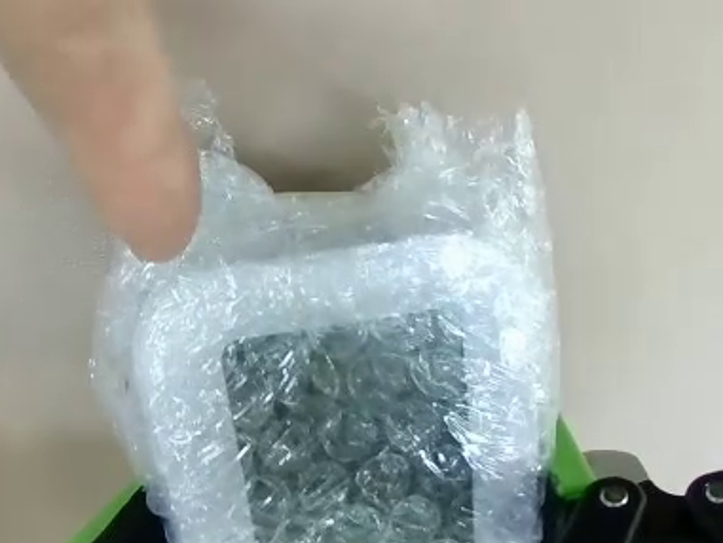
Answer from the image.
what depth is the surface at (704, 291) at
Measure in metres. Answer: About 0.194 metres.
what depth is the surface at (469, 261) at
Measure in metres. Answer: About 0.110 metres.
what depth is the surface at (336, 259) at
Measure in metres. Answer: About 0.108 metres.
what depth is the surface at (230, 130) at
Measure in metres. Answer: About 0.151 metres.
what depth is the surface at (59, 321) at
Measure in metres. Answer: About 0.148 metres.
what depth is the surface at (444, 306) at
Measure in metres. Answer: About 0.111 metres.
